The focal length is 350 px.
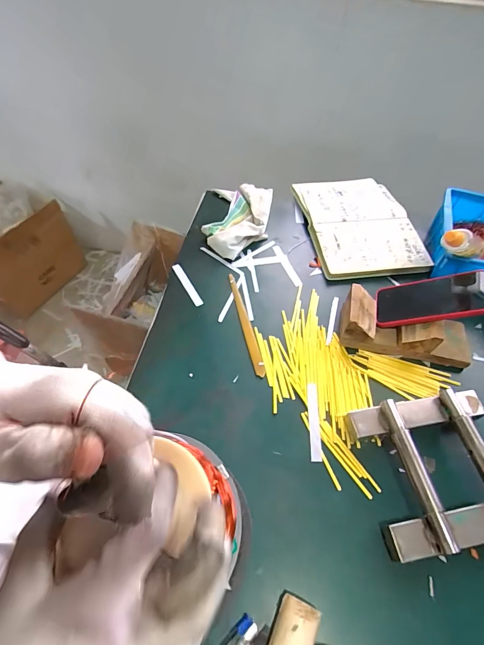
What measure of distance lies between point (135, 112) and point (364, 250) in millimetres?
1461

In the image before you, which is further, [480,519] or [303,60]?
[303,60]

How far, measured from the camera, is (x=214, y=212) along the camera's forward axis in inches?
30.45

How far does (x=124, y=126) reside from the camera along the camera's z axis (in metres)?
1.660

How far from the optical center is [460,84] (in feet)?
3.607

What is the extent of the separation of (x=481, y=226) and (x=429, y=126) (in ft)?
2.699

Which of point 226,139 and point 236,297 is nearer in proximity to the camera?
point 236,297

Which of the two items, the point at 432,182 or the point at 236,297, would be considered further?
the point at 432,182

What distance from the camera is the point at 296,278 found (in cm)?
65.9

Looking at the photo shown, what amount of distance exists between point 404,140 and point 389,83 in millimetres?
271

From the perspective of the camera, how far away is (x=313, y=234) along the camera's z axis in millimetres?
706

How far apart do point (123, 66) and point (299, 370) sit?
1615mm

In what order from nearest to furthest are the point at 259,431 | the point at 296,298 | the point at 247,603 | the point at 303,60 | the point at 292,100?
the point at 247,603
the point at 259,431
the point at 296,298
the point at 303,60
the point at 292,100

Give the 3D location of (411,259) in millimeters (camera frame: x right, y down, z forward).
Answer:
(324, -120, 665)

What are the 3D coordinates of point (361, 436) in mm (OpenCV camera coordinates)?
(161, 154, 470)

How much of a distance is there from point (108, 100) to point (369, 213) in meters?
1.454

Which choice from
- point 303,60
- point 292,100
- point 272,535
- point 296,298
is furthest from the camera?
point 292,100

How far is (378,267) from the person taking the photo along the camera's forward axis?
2.163 ft

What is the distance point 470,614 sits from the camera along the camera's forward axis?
0.381m

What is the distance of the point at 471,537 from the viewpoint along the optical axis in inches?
15.78

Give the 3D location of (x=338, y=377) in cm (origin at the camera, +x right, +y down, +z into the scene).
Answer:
(14.9, 8.5, 53.7)

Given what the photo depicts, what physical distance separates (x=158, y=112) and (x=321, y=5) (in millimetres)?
956

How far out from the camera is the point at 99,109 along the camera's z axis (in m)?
1.620
